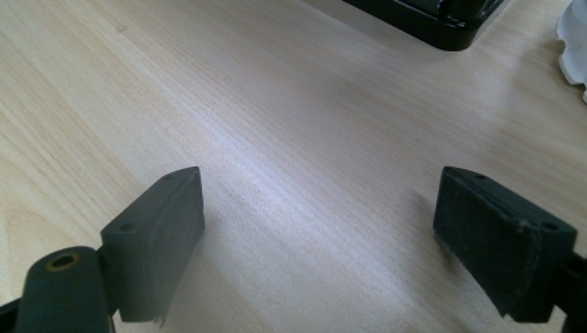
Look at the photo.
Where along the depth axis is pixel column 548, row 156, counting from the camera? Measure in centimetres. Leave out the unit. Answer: 11.5
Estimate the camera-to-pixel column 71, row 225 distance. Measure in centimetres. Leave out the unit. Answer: 10.3
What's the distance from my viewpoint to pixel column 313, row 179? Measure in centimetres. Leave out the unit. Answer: 11.1
